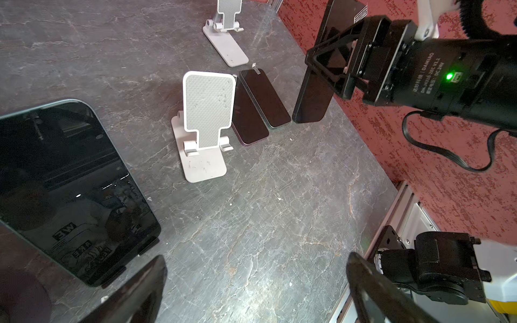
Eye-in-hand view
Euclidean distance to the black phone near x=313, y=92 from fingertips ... 9.0 inches.
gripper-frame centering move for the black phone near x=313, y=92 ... Right by 3.2 inches, up by 2.0 inches.
